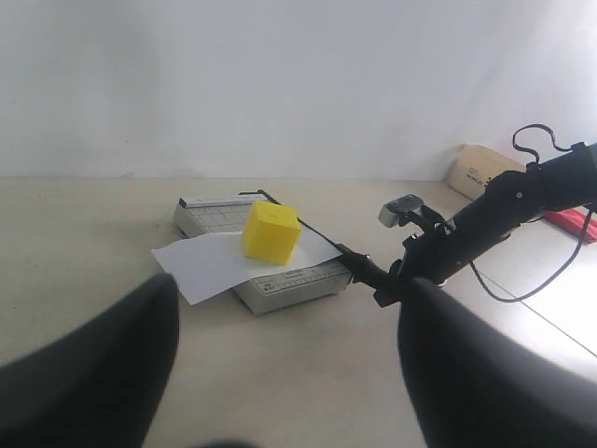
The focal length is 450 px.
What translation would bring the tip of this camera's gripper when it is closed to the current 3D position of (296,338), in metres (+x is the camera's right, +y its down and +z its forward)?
(0.006, 0.139, 0.438)

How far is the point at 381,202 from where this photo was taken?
1.09m

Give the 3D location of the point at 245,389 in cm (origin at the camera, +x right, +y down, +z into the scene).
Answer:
(-4.7, 19.1, 46.5)

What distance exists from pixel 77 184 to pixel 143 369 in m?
0.67

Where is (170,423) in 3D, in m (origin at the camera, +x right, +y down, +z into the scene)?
(-0.109, 0.196, 0.405)

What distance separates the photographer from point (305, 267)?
25.24 inches

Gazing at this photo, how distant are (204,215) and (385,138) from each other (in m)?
0.65

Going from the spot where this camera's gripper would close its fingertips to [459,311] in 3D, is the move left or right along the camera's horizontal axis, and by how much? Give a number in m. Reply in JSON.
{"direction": "right", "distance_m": 0.037}

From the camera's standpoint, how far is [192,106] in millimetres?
769

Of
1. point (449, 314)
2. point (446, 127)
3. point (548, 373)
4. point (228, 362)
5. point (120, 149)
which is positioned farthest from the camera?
point (446, 127)

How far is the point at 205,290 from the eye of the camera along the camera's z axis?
0.55 meters

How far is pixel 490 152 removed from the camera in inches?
56.79

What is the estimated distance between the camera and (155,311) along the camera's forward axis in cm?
9.8

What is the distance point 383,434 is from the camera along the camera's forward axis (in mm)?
477

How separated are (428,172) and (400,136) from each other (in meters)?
0.25

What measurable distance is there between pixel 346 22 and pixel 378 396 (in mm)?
664

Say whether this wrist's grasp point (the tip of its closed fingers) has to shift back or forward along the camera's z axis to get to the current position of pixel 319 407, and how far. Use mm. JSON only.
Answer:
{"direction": "forward", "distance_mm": 357}

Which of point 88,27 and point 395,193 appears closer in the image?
point 88,27

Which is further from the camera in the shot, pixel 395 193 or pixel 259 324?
pixel 395 193

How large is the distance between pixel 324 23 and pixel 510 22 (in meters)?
0.65

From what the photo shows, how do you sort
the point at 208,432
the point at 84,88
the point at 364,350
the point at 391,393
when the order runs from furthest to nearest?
the point at 84,88, the point at 364,350, the point at 391,393, the point at 208,432

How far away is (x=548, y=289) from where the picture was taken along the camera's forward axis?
97.3 centimetres

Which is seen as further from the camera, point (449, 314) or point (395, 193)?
point (395, 193)

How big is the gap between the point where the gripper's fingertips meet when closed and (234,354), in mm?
410

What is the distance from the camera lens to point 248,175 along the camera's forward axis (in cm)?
94.3

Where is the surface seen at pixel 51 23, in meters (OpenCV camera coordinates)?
(-0.306, -0.230, 0.578)

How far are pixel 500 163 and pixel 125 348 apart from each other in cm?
143.3
